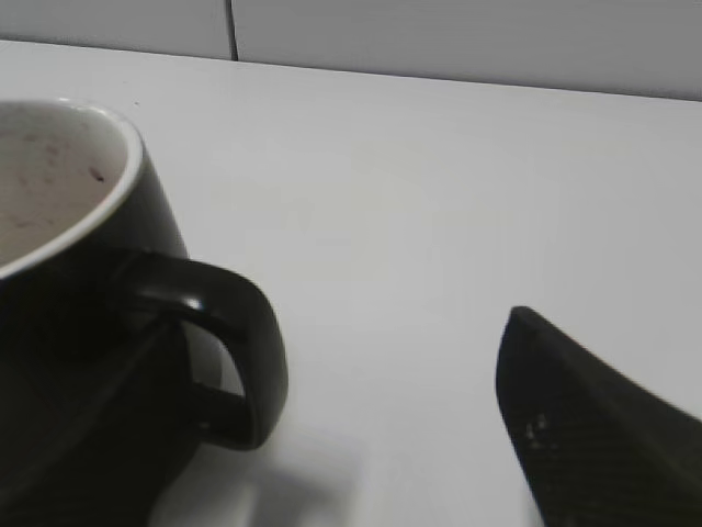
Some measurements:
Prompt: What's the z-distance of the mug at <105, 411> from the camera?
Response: 83 mm

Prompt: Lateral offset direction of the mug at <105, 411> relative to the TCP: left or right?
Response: left

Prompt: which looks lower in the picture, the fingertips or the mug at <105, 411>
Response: the mug at <105, 411>

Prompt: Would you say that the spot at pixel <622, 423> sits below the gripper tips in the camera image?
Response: yes

